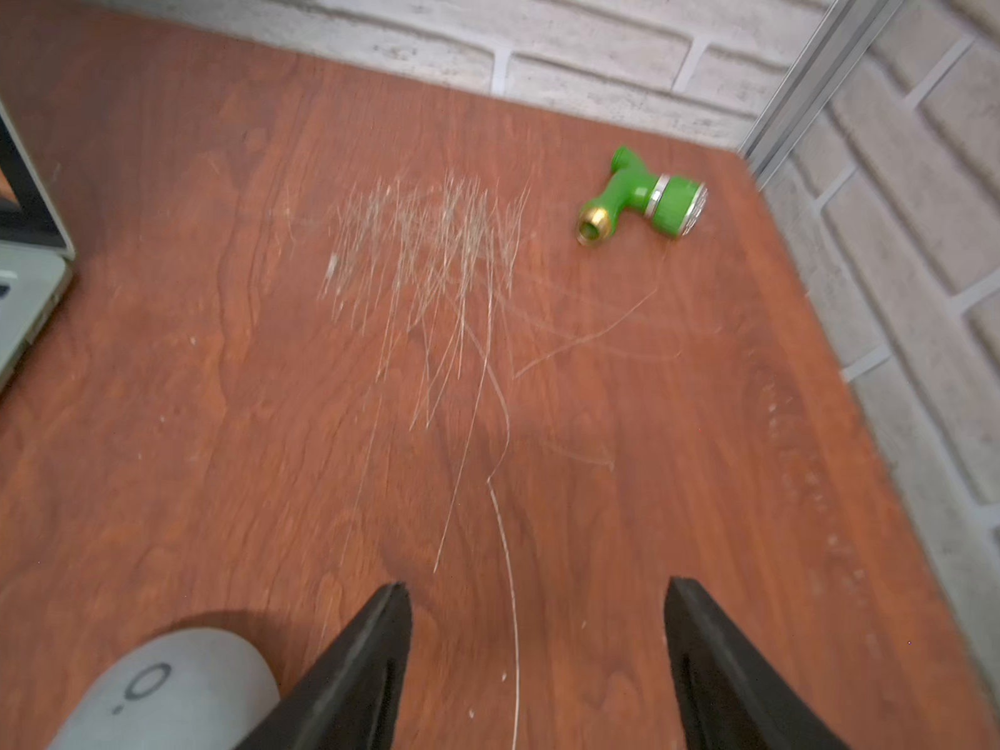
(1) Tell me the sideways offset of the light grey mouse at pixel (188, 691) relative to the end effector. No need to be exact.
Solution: Left 105 mm.
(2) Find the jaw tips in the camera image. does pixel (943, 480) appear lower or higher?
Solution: Higher.
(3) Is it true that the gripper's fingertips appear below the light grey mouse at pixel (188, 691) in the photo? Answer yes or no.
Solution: No.
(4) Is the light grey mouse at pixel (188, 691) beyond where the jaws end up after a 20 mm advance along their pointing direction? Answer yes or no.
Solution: No.
